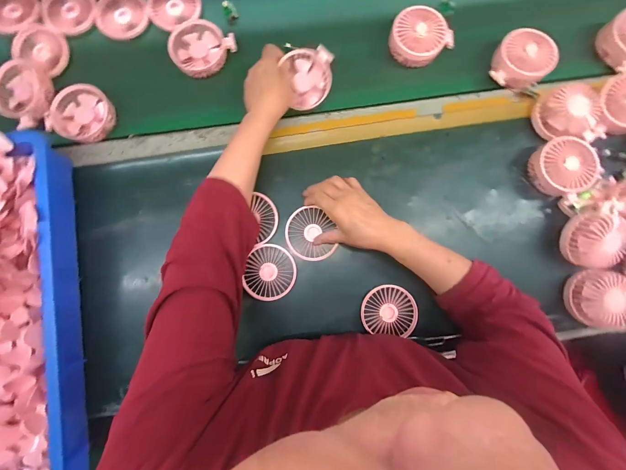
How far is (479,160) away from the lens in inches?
19.15

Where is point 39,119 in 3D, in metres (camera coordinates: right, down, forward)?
(-0.438, -0.186, 0.458)

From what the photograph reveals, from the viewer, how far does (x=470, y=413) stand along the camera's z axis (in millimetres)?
242

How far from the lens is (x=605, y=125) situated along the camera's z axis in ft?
1.510

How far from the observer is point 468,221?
0.475 meters

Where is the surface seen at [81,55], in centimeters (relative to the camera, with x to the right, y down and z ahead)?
(-40.7, -31.6, 50.1)

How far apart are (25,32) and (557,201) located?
0.929 metres

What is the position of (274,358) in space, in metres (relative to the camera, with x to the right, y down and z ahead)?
(-0.045, 0.146, 0.337)

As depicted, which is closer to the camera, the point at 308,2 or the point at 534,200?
the point at 534,200

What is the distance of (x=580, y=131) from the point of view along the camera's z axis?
0.452 m

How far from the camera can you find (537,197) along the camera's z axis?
19.11 inches

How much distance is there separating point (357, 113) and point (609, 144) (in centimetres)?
44.3

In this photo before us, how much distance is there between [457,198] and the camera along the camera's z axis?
0.478 m

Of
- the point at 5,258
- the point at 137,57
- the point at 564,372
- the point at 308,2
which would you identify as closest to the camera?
the point at 564,372

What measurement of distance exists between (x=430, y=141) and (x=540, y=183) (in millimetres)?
188

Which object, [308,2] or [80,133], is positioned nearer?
[80,133]

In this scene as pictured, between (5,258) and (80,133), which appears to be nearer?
(5,258)

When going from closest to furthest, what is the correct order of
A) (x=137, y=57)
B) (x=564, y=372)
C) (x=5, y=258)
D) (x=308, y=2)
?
(x=564, y=372), (x=5, y=258), (x=137, y=57), (x=308, y=2)

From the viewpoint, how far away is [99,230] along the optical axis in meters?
0.453

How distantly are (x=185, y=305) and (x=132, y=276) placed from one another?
0.269m

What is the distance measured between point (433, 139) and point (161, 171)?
457 mm

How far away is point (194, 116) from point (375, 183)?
15.60 inches

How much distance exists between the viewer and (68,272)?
0.428m
